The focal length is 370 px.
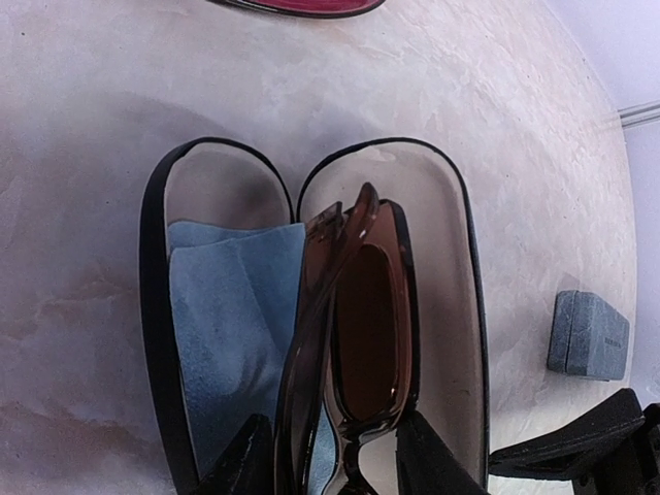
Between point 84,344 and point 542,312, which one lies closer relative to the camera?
point 84,344

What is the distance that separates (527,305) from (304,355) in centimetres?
19.9

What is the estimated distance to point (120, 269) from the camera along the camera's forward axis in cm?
10.4

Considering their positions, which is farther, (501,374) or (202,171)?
(501,374)

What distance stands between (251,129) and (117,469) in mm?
134

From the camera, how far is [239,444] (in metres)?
0.074

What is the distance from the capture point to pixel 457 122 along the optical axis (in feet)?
0.662

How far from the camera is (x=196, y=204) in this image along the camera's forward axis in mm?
108

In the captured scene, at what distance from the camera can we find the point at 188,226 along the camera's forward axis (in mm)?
103

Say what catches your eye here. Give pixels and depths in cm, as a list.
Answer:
- open black case (155, 309): 9.3 cm
- light-blue cloth (222, 320): 9.8 cm
- small grey-blue block (588, 335): 22.0 cm

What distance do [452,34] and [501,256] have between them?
0.156 m

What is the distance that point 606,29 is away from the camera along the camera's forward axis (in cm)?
38.9

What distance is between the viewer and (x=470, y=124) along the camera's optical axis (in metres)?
0.209

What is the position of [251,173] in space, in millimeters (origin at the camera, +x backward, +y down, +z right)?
(-122, -26, -28)

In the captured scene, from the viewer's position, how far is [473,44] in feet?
0.751

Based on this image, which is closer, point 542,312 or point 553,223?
point 542,312

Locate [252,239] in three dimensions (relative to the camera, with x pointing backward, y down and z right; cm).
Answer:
(-10.9, -0.3, -2.4)

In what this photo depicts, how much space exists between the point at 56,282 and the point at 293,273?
77 millimetres
